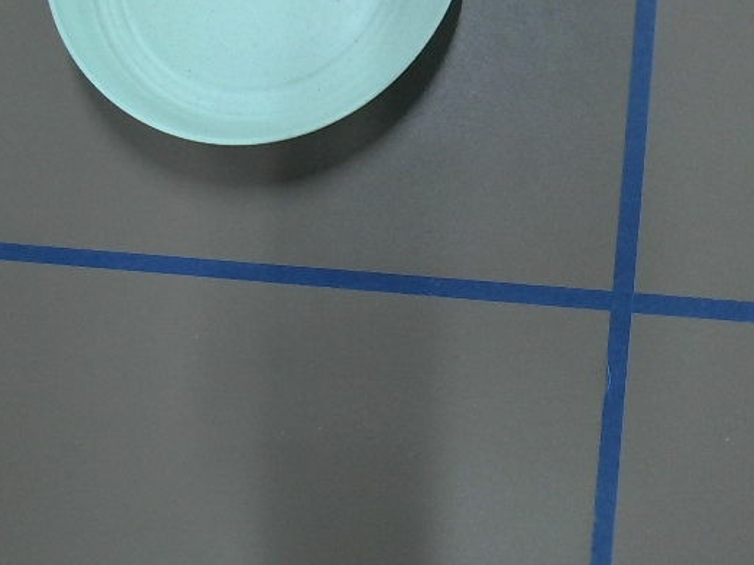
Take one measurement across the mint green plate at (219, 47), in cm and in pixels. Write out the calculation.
Real size ≈ 18.9 cm
Edge pixels: (68, 48), (421, 48)
Size in pixels = 421 - 68 = 353 px
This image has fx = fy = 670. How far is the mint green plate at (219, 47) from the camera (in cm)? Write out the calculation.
Depth = focal length × real size / size in pixels = 670 × 18.9 / 353 = 35.9 cm
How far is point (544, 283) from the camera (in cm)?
34.9
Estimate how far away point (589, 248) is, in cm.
34.6
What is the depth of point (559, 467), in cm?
34.5
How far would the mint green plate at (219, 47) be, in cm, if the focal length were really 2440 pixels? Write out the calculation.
Depth = focal length × real size / size in pixels = 2440 × 18.9 / 353 = 130.6 cm
